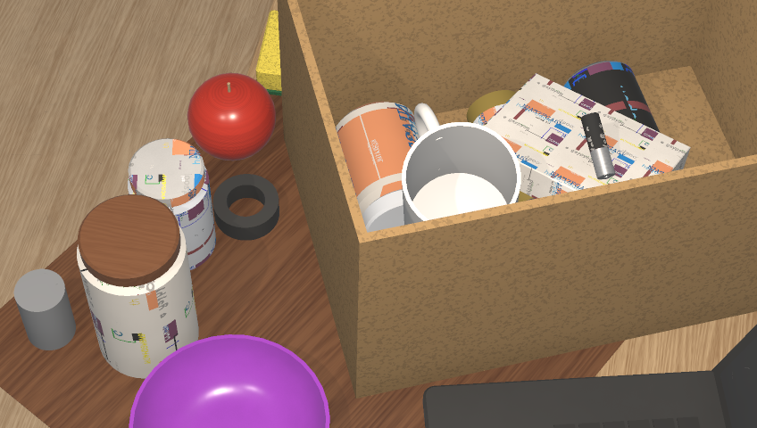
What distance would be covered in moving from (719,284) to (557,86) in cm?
20.9

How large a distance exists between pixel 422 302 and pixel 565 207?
0.129m

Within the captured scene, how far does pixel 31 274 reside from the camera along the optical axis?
1.168 m

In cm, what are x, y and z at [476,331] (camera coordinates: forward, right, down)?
(114.0, 7.3, 8.8)

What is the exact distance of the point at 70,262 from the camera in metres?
1.245

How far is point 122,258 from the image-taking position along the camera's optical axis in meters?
1.072

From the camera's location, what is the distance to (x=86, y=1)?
7.915 feet

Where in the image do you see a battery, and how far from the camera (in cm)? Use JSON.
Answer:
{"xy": [597, 145], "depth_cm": 116.0}

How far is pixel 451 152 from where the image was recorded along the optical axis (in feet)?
3.802

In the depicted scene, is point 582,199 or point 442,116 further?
point 442,116

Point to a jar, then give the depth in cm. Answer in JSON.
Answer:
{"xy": [178, 189], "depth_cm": 115.6}

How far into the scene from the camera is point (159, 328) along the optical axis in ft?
3.689

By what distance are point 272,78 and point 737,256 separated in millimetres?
431

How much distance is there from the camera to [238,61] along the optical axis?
2350 mm

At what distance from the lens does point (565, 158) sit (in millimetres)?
1180

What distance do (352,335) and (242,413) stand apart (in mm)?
112

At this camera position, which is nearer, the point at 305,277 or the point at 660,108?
the point at 305,277

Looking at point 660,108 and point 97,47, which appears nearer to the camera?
point 660,108

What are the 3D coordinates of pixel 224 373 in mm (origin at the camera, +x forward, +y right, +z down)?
(1175, -119, 123)
